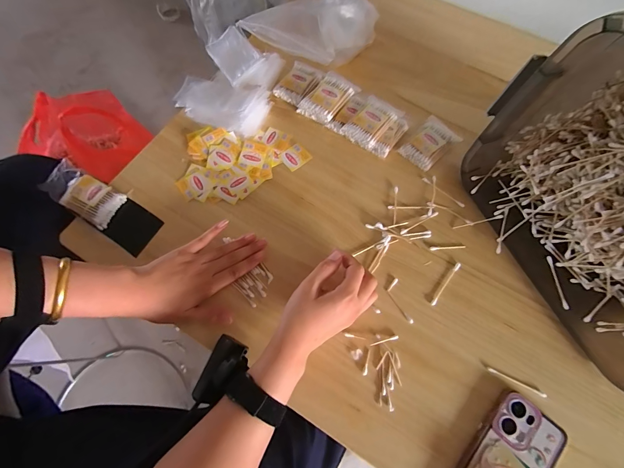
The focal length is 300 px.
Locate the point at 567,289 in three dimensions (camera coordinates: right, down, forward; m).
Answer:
(0.342, 0.075, 0.407)

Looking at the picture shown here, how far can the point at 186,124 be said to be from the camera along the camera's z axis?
0.514 meters

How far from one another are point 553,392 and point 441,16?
667 mm

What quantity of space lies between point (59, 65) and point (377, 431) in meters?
1.683

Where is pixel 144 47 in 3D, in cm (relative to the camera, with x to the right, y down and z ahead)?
(-71.9, -79.8, 130.2)

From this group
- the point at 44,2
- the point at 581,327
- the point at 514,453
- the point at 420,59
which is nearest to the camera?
the point at 514,453

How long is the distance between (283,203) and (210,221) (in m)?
0.113

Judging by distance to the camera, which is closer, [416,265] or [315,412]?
[315,412]

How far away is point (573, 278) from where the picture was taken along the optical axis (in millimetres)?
409

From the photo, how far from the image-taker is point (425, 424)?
0.363 metres

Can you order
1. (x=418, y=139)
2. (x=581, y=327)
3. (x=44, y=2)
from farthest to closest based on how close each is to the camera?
(x=44, y=2) > (x=418, y=139) > (x=581, y=327)

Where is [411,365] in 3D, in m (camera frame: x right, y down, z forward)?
(0.127, 0.168, 0.388)

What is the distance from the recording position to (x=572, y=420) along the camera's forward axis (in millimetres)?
366

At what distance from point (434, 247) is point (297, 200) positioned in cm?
21.3

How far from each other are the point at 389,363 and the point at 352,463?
15.86 inches

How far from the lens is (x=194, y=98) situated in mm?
519

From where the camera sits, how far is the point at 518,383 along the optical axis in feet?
1.226

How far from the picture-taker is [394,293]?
16.37 inches

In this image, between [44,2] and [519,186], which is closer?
[519,186]

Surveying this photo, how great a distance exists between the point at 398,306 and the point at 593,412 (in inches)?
10.09

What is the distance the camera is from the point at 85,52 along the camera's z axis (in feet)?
4.111

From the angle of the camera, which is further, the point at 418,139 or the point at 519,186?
the point at 418,139

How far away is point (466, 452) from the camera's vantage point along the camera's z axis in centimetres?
34.9
